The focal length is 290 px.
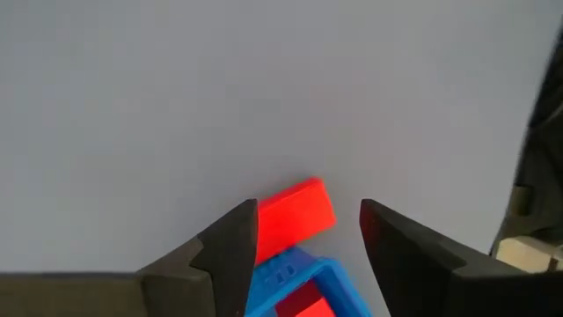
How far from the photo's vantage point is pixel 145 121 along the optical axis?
157mm

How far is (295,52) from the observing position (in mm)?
174

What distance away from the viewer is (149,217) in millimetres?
164

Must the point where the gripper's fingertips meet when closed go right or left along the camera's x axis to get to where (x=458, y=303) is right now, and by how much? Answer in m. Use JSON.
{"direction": "right", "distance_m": 0.023}

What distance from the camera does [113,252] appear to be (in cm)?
16.2

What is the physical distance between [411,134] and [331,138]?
0.209 feet

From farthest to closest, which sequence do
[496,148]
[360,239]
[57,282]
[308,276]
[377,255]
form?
[496,148]
[360,239]
[308,276]
[377,255]
[57,282]

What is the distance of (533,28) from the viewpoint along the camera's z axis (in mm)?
223

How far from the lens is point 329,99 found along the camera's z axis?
18.5cm

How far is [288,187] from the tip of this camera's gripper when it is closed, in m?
0.08

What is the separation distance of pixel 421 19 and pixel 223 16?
0.14 metres

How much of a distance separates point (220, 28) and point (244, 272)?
0.14 m

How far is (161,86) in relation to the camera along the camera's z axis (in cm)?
15.6

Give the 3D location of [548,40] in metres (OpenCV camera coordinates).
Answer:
(0.215, -0.098, 0.229)

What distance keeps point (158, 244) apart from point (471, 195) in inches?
9.36

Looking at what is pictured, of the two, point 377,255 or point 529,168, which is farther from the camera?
point 529,168

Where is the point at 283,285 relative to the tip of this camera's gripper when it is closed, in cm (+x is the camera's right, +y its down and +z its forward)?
(-1.0, 4.1, 2.7)

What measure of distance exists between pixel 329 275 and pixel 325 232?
1.96 inches

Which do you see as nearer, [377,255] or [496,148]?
[377,255]

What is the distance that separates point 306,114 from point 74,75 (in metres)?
0.13

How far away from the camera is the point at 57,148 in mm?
147

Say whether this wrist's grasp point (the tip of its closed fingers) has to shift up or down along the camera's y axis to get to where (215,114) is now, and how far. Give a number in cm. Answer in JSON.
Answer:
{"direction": "up", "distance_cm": 4.6}

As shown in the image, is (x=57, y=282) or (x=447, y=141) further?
(x=447, y=141)

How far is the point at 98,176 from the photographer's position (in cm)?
15.4

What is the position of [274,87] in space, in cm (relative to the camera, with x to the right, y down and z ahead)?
(-0.5, -4.5, 17.4)

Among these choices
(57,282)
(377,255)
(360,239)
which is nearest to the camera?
(57,282)

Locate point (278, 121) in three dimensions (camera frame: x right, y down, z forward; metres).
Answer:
(-0.003, -0.025, 0.177)
